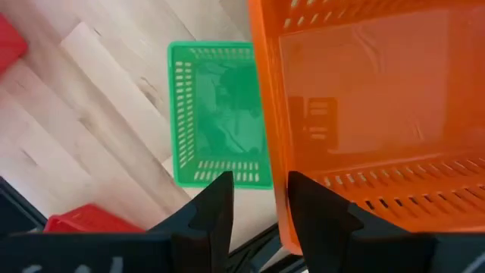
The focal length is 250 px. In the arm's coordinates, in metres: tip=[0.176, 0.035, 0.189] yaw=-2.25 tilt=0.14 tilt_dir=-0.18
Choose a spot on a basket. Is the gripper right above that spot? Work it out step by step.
Basket: at (364, 114)
Spot straight below the gripper: (260, 114)
Offset right in the image ≈ 0.078 m
Offset up in the image ≈ 0.018 m
Image right, in the arm's axes = (cos(yaw), sin(yaw)) = (cos(-2.25), sin(-2.25)) = (-0.628, -0.778)
Image up, in the arm's axes = (-sin(yaw), cos(yaw)) = (0.778, -0.628)
Move = offset right * image right + offset up * image up = 0.078 * (-0.628, -0.778) + 0.018 * (0.778, -0.628) = (-0.035, -0.072) m
Target = tip + move = (0.176, 0.035) + (-0.035, -0.072) = (0.141, -0.037) m
Length of the move = sqrt((-0.035)^2 + (-0.072)^2) = 0.080 m
Lined up (within 0.02 m)? 0.080 >= 0.02, so no
